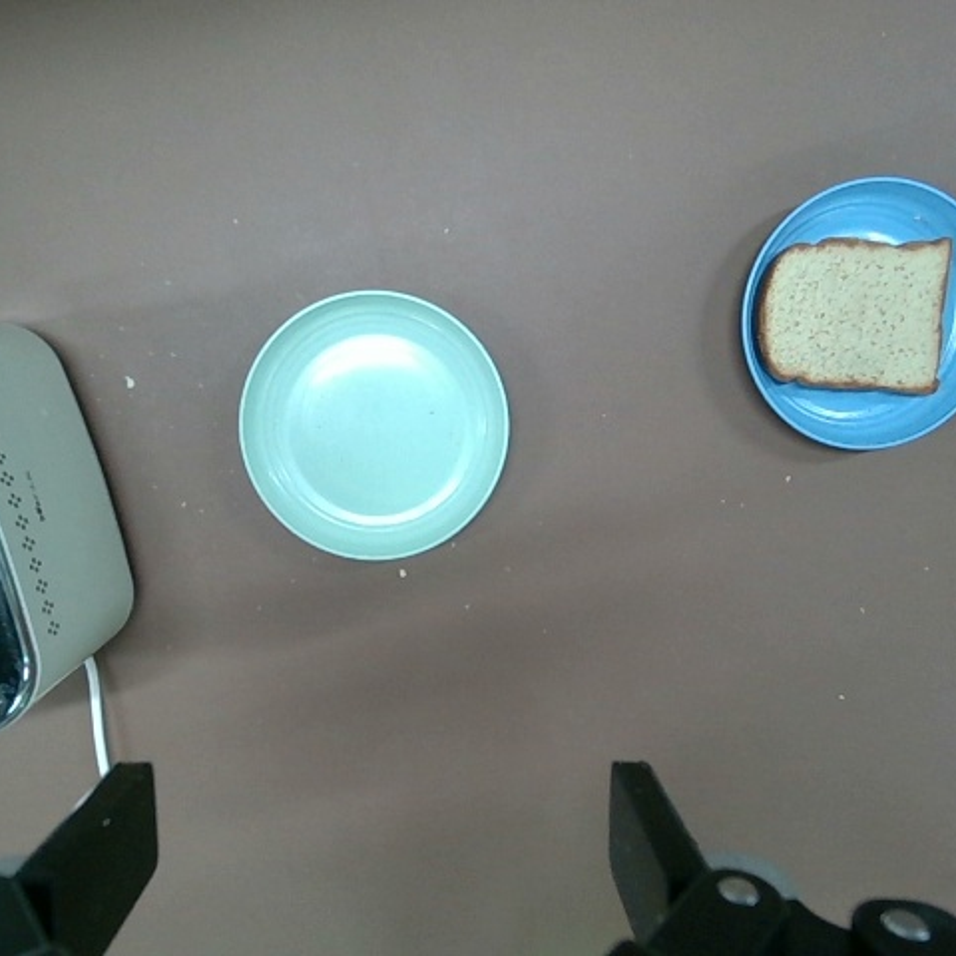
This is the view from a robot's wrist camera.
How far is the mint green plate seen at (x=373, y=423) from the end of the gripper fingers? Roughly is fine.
roughly 44cm

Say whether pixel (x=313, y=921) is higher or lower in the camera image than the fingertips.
lower

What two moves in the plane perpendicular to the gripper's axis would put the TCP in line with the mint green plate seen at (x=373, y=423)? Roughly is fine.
left by 4cm; up by 7cm

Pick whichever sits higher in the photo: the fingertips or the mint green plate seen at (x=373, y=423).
the mint green plate seen at (x=373, y=423)

